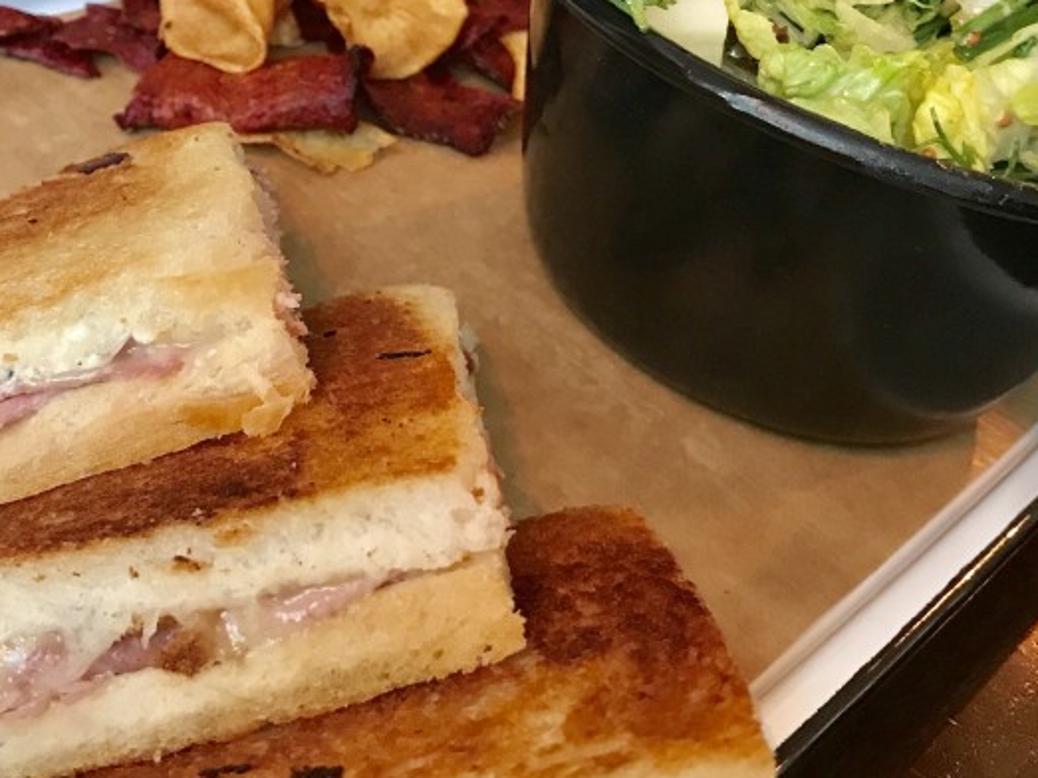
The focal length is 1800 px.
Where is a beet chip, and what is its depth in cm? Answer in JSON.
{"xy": [247, 96], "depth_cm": 32.3}
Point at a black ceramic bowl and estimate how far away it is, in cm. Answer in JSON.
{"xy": [804, 223], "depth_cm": 25.5}
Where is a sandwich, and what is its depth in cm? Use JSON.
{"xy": [62, 622], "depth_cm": 21.9}
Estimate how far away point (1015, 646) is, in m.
0.260
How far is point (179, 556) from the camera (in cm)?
22.0
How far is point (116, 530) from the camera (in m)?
0.221
